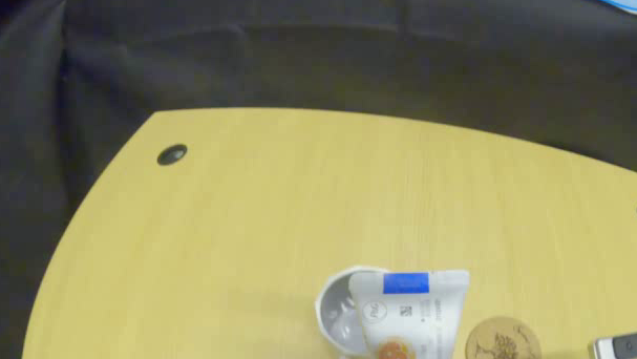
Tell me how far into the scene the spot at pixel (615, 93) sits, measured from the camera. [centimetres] About 41.9 centimetres.
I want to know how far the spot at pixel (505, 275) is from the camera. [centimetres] The depth is 36.8 centimetres.
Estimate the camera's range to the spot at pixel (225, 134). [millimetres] 679 millimetres from the camera.
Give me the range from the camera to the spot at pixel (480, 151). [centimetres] 57.2 centimetres, roughly.
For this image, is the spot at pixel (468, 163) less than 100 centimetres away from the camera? yep
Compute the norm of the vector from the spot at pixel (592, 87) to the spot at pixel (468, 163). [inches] Best guess: 11.8 inches.
